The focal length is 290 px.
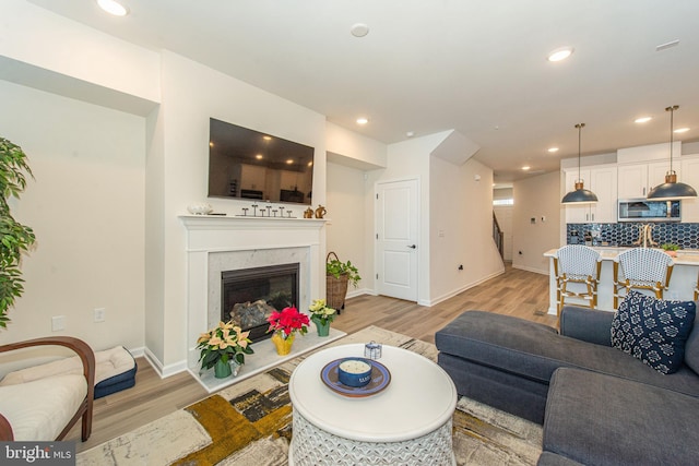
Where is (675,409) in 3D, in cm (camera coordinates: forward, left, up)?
(127, -145, -79)

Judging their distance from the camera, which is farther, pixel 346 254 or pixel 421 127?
pixel 346 254

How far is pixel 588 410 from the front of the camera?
4.20ft

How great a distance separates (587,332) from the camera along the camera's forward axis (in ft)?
6.93

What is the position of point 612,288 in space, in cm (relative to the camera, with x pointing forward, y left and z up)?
(384, -353, -75)

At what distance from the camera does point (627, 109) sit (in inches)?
143

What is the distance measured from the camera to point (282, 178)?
10.9ft

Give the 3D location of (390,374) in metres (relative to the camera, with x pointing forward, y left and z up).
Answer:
(1.63, -0.23, -0.81)

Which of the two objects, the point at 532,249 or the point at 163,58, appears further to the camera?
the point at 532,249

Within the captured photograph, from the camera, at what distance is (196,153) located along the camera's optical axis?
269 centimetres

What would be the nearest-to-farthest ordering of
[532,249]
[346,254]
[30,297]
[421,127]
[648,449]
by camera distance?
[648,449] → [30,297] → [421,127] → [346,254] → [532,249]

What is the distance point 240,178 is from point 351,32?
5.53 ft

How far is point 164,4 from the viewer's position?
1.97m

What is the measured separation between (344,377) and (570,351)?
1.47 metres

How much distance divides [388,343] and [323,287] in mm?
1140

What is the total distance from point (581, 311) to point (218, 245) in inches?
125

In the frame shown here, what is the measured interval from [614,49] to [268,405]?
3.98 m

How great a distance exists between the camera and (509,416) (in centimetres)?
193

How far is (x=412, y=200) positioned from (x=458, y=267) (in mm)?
1797

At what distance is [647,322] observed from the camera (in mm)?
1765

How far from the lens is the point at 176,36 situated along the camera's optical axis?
2307 mm

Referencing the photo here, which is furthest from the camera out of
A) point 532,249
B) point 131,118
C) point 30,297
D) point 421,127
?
point 532,249

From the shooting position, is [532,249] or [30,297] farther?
[532,249]
